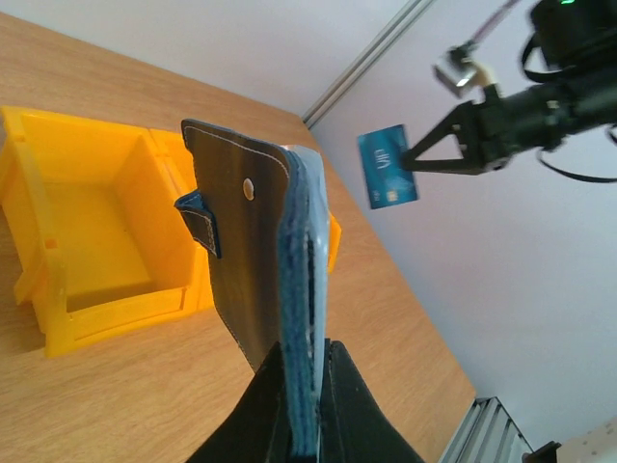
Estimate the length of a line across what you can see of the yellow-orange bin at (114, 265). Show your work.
Real size ≈ 18.1 cm
Edge pixels: (86, 119), (120, 333)
Apparent size = sqrt((120 - 86)^2 + (333 - 119)^2) = 217 px
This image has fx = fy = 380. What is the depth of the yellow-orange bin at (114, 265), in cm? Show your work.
Depth = focal length * real size / apparent size = 380 * 18.1 / 217 = 31.7 cm
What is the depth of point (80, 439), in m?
0.253
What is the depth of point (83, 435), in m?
0.255
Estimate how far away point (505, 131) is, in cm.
33.9
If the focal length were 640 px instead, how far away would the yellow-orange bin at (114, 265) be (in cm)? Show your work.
Depth = focal length * real size / apparent size = 640 * 18.1 / 217 = 53.4 cm
